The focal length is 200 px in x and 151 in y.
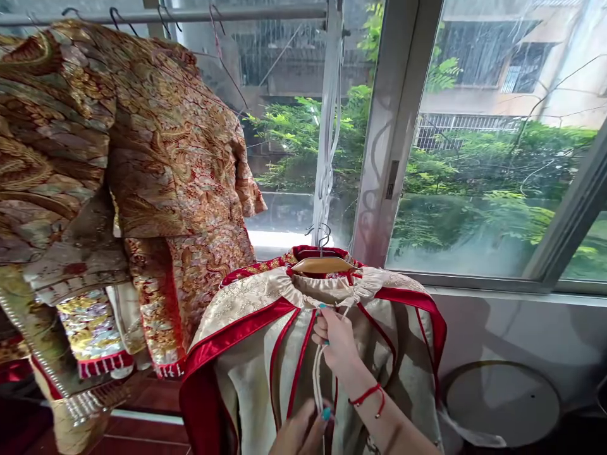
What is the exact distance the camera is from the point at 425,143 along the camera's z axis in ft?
19.348

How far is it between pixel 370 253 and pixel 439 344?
0.482 m

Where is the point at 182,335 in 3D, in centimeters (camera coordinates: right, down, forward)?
(-29.8, 36.0, 55.1)

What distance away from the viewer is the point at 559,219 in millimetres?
734

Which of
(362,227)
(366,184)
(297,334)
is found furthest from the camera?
(362,227)

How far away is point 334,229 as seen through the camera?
87.3 cm

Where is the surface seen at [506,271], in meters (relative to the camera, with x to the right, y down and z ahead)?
(1.010, 0.293, 0.905)

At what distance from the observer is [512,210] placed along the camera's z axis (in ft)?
5.910

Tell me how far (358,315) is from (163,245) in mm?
446

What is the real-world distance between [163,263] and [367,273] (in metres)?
0.435

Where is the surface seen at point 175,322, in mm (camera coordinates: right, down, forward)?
(-305, 304, 532)

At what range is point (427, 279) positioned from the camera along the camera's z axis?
1240mm

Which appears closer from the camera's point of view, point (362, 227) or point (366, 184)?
point (366, 184)

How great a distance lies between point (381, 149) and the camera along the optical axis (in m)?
0.689

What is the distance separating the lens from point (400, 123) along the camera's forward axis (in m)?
0.642

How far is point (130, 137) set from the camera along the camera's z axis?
1.166 ft

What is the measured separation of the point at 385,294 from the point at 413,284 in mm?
67

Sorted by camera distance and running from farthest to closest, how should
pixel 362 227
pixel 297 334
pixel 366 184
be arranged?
1. pixel 362 227
2. pixel 366 184
3. pixel 297 334

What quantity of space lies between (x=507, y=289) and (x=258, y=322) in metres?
1.294

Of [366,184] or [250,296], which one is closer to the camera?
[250,296]

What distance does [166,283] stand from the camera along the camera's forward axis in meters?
0.493

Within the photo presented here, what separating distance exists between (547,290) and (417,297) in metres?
1.053
